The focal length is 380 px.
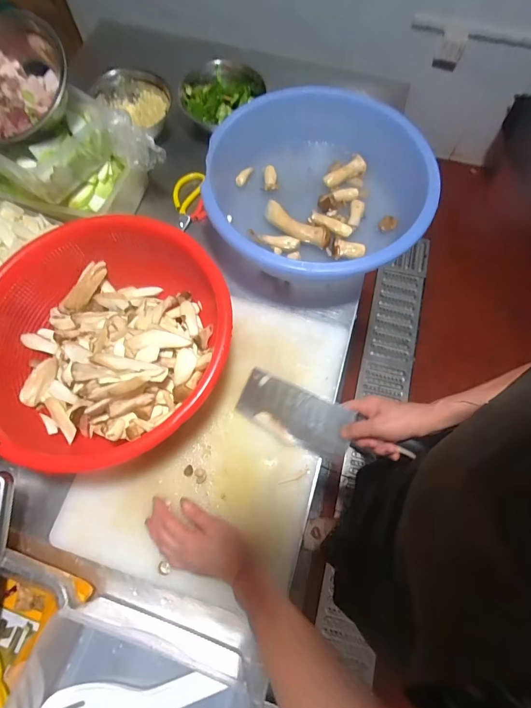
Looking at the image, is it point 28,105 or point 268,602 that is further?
point 28,105

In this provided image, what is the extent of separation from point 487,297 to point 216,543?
5.081ft

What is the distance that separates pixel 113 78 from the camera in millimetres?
684

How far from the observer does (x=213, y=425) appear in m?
0.58

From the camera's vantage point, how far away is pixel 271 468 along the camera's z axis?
55.8 cm

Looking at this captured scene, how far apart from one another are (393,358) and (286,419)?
0.86 metres

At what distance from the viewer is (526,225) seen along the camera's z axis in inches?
59.41

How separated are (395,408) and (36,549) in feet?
1.76

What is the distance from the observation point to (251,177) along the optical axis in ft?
2.27

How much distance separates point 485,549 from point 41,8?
1.76 m

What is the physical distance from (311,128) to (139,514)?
69.8 centimetres

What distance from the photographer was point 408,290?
1372 mm

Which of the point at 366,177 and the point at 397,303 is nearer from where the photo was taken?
the point at 366,177

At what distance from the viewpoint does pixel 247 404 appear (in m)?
0.58

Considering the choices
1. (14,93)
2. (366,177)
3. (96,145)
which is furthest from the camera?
(366,177)

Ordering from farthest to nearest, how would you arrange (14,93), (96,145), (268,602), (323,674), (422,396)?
(422,396) → (96,145) → (14,93) → (268,602) → (323,674)

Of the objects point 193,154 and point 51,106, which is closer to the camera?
point 51,106

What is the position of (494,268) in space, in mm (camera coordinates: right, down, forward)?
(957, -358, 1575)

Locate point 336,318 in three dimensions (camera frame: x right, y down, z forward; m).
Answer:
(0.123, -0.061, 0.652)

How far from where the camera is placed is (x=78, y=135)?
21.81 inches

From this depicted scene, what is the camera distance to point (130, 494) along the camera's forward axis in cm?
54.3

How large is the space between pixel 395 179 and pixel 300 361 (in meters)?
0.37

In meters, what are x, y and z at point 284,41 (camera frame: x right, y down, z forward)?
(0.063, -1.028, 1.242)
